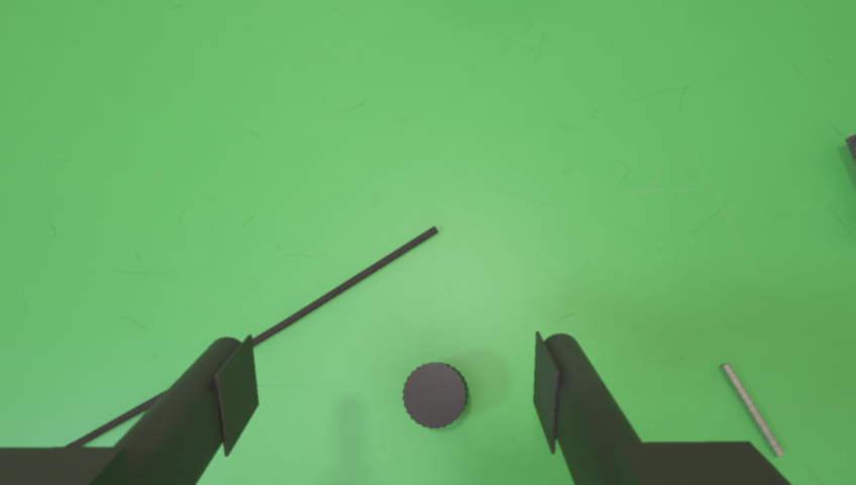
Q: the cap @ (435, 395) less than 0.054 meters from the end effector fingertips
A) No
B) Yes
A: A) No
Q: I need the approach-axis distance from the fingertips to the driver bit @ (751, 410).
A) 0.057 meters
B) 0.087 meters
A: A) 0.057 meters
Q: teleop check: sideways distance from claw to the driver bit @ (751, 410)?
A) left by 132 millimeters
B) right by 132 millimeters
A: B) right by 132 millimeters
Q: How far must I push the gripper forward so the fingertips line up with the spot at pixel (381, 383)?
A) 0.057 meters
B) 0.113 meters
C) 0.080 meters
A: C) 0.080 meters
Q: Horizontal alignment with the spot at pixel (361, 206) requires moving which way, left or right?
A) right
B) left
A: B) left
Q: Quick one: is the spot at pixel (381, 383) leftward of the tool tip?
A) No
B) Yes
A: B) Yes
